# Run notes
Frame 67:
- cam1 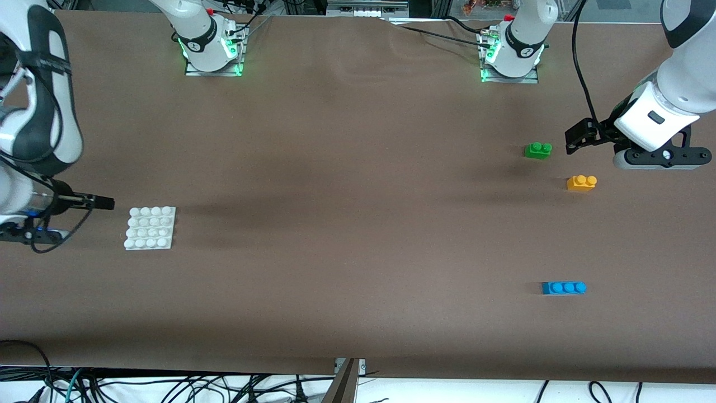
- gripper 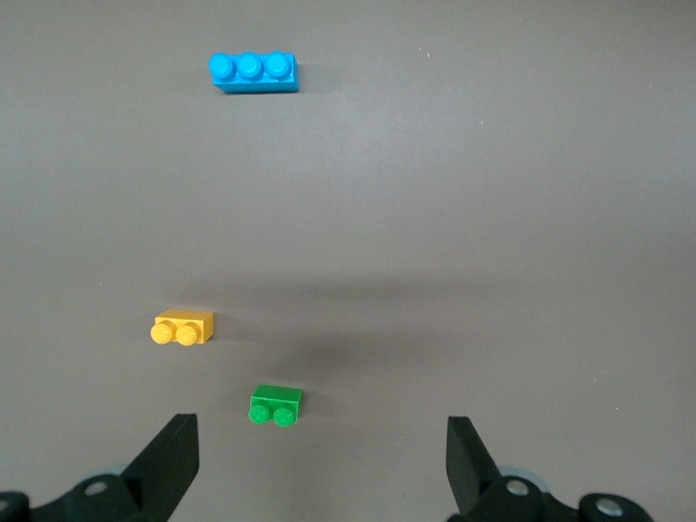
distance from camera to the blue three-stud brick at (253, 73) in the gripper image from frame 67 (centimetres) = 47.1
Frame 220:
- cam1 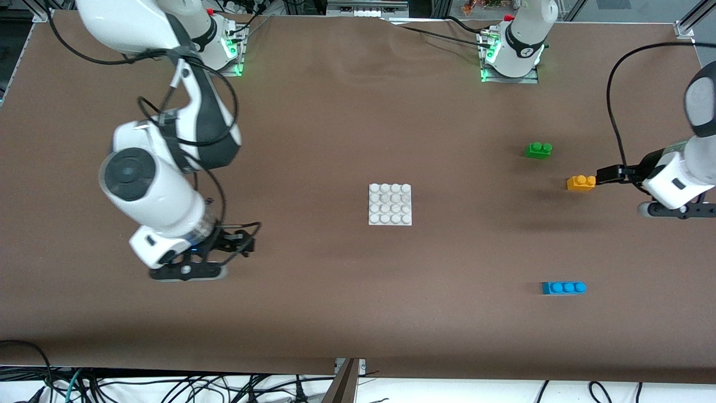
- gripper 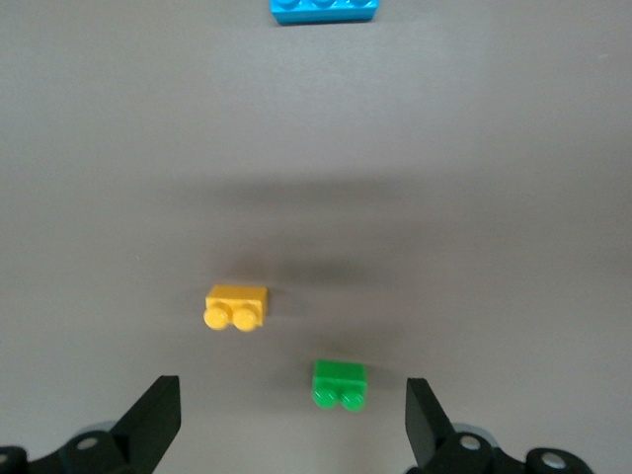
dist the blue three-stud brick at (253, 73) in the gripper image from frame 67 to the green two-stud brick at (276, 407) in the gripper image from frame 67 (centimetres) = 40.6
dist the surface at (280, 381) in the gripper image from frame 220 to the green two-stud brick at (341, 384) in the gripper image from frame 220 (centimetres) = 9.1
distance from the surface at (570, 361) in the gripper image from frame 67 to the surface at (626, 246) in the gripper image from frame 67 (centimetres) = 16.9
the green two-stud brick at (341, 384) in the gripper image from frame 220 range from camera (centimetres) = 45.3
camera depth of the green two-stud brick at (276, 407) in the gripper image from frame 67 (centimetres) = 54.4
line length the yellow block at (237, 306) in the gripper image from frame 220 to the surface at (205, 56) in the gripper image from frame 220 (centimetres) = 26.3
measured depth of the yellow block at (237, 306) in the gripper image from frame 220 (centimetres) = 42.6
